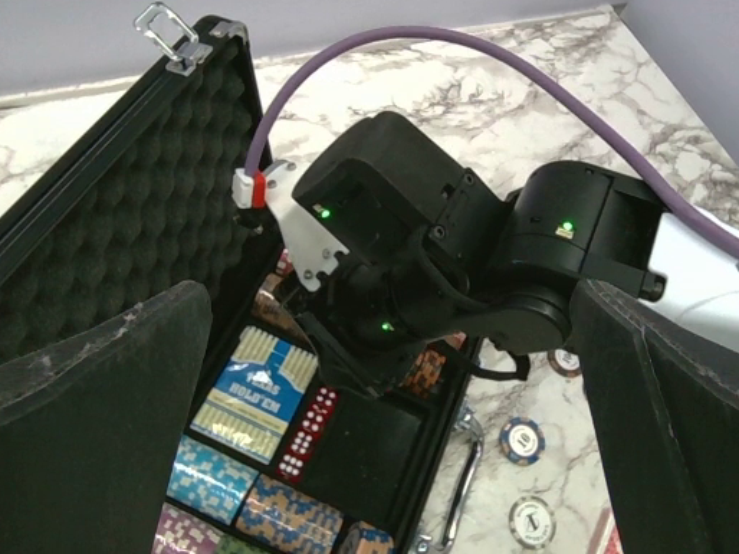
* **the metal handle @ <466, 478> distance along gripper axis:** 0.081 m
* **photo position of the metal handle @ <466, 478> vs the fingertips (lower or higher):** lower
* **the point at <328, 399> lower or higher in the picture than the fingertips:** lower
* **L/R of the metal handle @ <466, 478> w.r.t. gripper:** right
